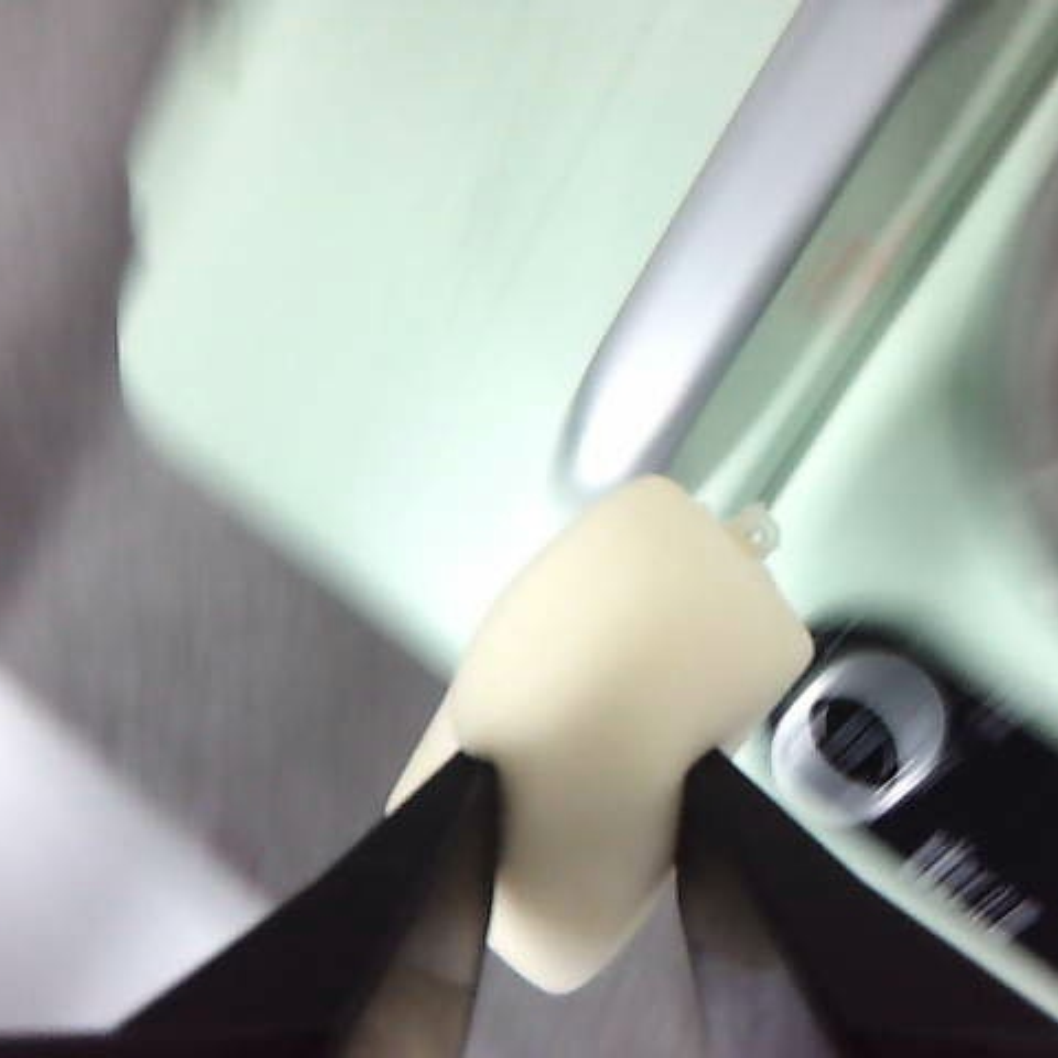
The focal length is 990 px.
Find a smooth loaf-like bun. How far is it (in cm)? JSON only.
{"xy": [644, 640], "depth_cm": 11.1}
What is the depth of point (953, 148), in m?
0.197
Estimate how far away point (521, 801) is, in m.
0.111
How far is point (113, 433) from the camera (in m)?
0.364
